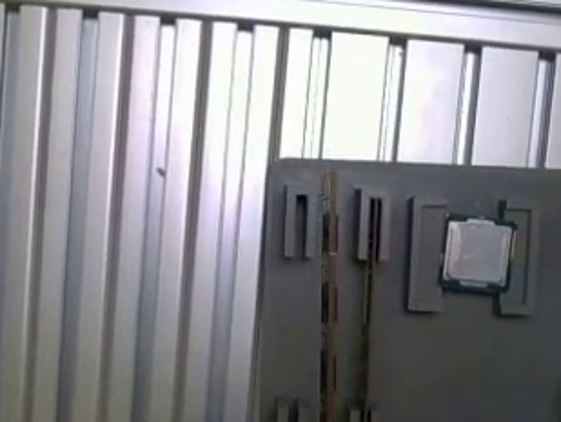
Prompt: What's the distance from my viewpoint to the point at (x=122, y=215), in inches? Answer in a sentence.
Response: The camera sees the point at (x=122, y=215) at a depth of 14.7 in.

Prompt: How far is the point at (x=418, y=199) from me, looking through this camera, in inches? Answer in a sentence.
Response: Seen from the camera, the point at (x=418, y=199) lies at a depth of 14.2 in.

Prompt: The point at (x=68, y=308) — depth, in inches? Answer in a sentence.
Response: The point at (x=68, y=308) appears at a camera distance of 14.7 in.

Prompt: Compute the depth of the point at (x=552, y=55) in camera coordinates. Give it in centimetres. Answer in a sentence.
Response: The distance between the lens and the point at (x=552, y=55) is 38.2 cm.

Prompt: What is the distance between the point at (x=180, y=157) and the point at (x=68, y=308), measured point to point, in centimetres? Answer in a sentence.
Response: The distance of the point at (x=180, y=157) from the point at (x=68, y=308) is about 9.9 cm.

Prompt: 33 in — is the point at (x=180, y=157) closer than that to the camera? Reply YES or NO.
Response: YES.

